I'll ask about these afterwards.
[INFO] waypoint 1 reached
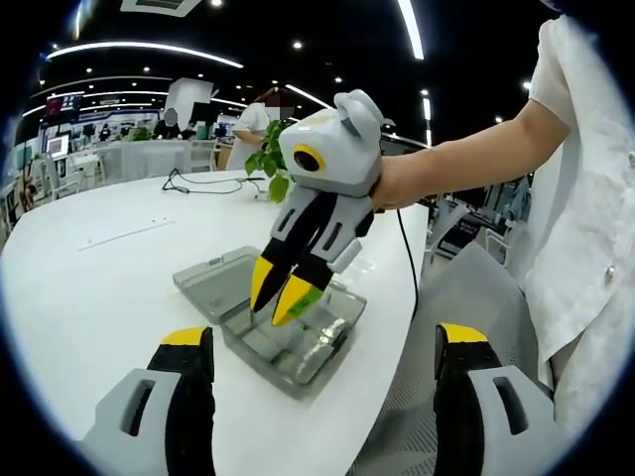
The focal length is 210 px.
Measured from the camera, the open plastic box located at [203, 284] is 25.1 centimetres away.
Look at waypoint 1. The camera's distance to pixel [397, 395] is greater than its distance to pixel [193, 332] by 11.2 centimetres.
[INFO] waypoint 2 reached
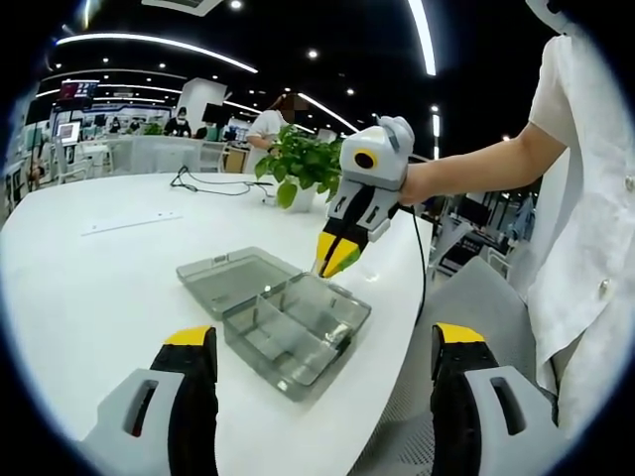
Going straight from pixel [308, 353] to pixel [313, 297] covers 9.9 centimetres.
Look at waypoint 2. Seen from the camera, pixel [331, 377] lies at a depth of 19.9 centimetres.
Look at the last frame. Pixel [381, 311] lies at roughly 34.4 centimetres from the camera.
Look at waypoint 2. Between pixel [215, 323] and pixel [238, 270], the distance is 10.2 centimetres.
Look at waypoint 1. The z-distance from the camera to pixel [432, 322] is 28.6 centimetres.
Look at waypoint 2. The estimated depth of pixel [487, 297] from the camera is 23.9 centimetres.
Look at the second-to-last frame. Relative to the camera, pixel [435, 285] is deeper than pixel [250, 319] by 13.6 centimetres.
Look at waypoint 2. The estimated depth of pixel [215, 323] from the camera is 22.0 centimetres.
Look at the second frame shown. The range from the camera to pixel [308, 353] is 22.3 centimetres.
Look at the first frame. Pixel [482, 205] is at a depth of 267.3 centimetres.
